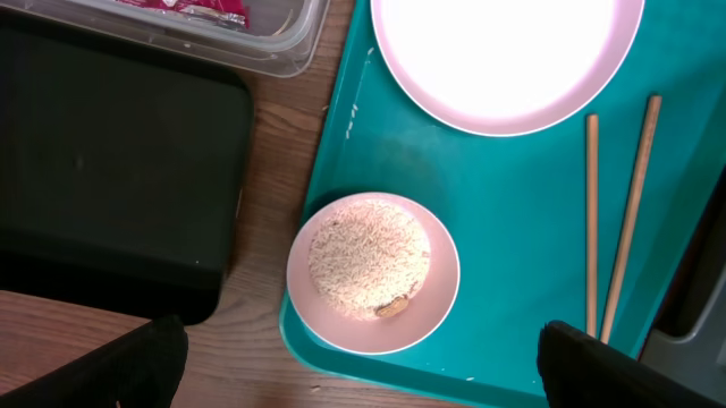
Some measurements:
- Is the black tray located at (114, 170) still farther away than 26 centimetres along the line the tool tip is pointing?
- No
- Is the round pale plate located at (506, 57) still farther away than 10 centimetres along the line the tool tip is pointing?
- Yes
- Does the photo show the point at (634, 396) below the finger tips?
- Yes
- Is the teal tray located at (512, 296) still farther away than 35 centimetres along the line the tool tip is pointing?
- No
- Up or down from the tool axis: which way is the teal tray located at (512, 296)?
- Down
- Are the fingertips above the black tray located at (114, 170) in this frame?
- No
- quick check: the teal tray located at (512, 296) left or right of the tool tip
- Right
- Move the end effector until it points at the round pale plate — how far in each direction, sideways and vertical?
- 11 centimetres to the right / 5 centimetres up
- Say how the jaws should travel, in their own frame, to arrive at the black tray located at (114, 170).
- 19 centimetres to the left / 3 centimetres down / 19 centimetres forward
